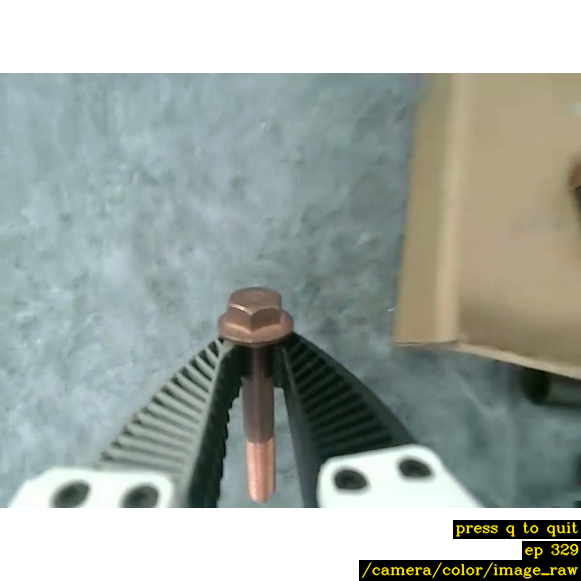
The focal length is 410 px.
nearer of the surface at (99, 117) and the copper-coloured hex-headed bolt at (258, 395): The copper-coloured hex-headed bolt at (258, 395).
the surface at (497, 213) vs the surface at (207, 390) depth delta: 6.1 cm.
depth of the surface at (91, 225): 15.6 cm.
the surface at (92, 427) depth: 15.4 cm.
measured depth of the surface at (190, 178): 15.5 cm.
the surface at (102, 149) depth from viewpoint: 15.6 cm.
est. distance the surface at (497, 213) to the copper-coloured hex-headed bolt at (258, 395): 11.5 cm.
